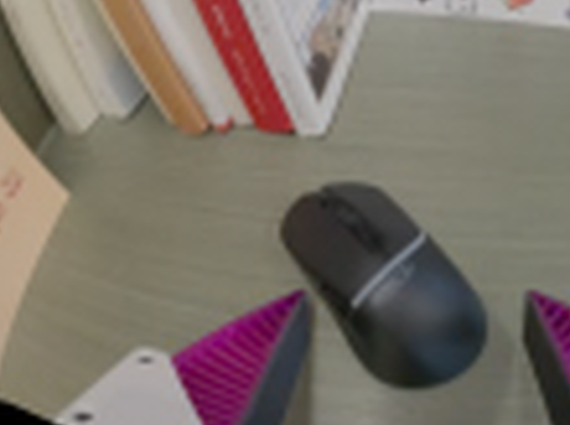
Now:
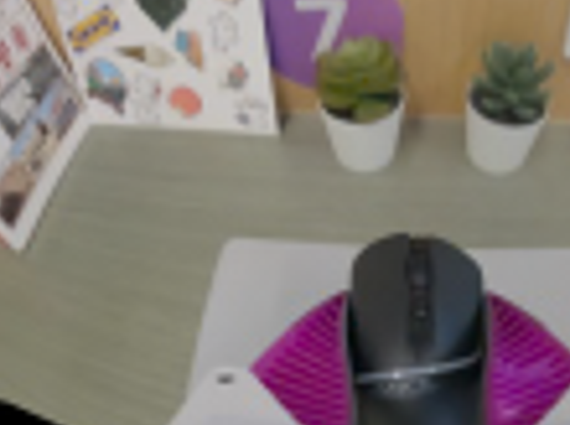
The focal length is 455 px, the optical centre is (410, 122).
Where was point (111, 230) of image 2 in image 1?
[471, 104]
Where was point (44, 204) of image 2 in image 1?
[343, 81]
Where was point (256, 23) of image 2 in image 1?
out of view
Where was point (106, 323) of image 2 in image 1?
[516, 198]
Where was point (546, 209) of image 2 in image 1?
out of view
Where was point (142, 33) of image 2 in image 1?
out of view
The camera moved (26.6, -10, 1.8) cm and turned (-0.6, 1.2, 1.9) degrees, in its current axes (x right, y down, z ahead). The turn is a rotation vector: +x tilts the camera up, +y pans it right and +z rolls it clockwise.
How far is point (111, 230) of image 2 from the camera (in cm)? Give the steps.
Same point in image 1: (471, 104)
Lens distortion: too large to triangulate
Estimated depth ≈ 28.8 cm
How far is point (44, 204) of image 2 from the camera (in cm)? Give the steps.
Same point in image 1: (343, 81)
Lens distortion: too large to triangulate
Estimated depth ≈ 29.1 cm
